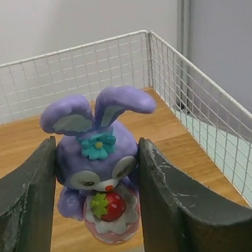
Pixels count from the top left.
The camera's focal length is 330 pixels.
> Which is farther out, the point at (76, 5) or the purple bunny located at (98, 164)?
point at (76, 5)
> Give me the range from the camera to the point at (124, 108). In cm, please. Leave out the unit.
10.7
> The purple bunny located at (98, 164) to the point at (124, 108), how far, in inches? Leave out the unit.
1.2
